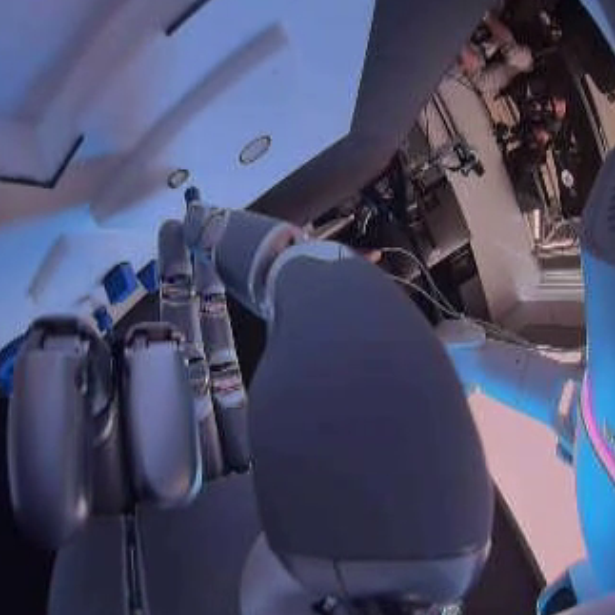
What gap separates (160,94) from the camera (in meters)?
0.068

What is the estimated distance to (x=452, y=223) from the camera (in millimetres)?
1380

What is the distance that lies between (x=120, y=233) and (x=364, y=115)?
0.216 metres

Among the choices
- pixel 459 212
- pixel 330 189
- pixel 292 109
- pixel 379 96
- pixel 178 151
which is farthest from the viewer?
pixel 459 212

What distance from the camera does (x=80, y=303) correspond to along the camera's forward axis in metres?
0.152

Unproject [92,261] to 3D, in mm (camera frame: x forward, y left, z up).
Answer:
(120, 131, 25)

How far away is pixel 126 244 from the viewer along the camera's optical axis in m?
0.136

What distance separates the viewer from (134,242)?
0.142 m

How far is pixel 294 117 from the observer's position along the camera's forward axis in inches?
5.76

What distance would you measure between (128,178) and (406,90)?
0.248m

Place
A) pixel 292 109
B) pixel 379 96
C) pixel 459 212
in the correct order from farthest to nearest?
pixel 459 212, pixel 379 96, pixel 292 109

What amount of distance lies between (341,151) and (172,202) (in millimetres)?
206

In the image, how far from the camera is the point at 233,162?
144 millimetres

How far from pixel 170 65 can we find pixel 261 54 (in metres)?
0.040

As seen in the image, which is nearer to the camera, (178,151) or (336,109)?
(178,151)

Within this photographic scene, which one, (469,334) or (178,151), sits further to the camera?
(469,334)

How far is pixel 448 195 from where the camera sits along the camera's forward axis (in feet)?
4.466

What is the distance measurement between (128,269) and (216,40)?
138 millimetres

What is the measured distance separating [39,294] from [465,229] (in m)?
1.724

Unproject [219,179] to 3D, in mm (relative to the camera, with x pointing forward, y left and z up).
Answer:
(151, 55, 67)

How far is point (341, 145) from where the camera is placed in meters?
0.257

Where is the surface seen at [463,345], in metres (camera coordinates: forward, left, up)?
(0.448, -0.303, -0.055)

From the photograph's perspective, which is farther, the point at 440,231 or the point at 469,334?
the point at 440,231
